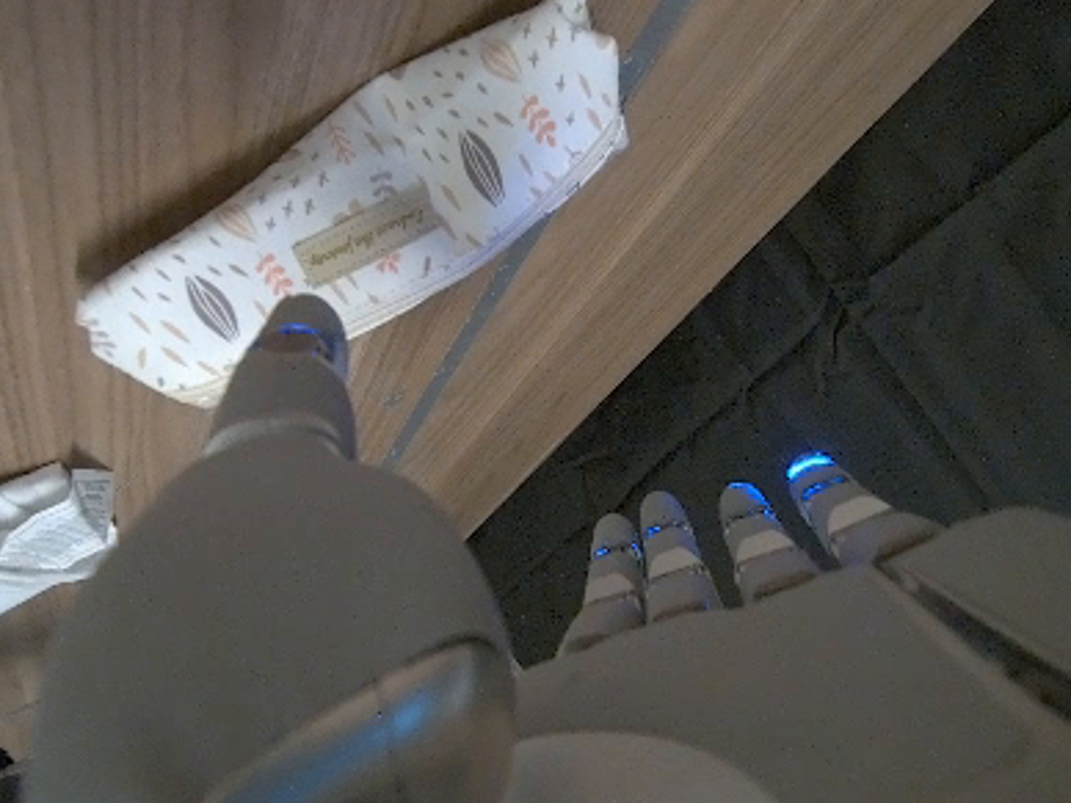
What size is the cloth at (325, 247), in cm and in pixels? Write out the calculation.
Physical span ≈ 18.9 cm
Edge pixels: (145, 382), (608, 38)
Span in pixels = sqrt((608 - 145)^2 + (382 - 38)^2) = 577 px
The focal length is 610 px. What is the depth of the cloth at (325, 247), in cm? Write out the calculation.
Distance = focal length * physical span / span in pixels = 610 * 18.9 / 577 = 20.0 cm
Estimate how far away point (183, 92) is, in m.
0.185
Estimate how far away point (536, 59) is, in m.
0.189
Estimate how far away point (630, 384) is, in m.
0.702
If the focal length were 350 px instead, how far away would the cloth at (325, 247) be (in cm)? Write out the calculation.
Distance = focal length * physical span / span in pixels = 350 * 18.9 / 577 = 11.5 cm
